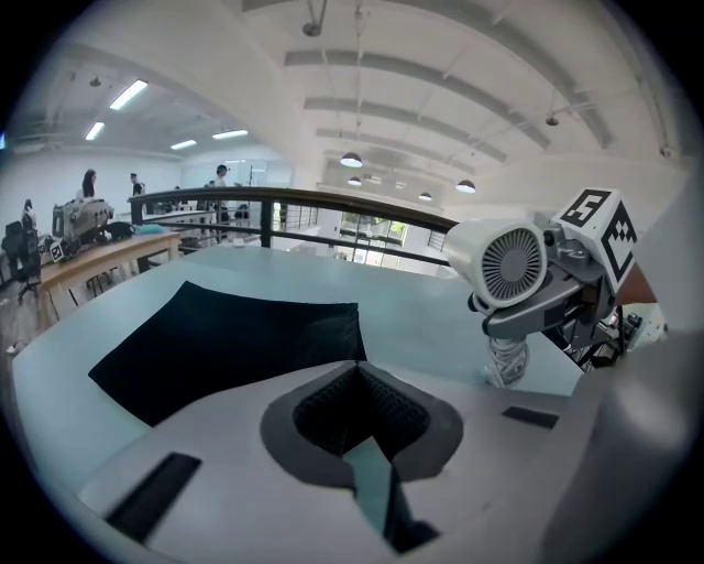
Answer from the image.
Along the camera's viewing axis, the curved black railing located at (329, 198) is 77.1cm out.
The real-world distance between the dark fabric located at (219, 342) and the point at (253, 290) is approximately 17.5cm.
Depth comparison of the point at (325, 204) and the dark fabric located at (219, 342): the farther is the point at (325, 204).
In this image, the depth of the point at (253, 290) is roughly 34.5cm.
The point at (427, 161) and the point at (213, 304) differ in depth, and the closer of them is the point at (213, 304).
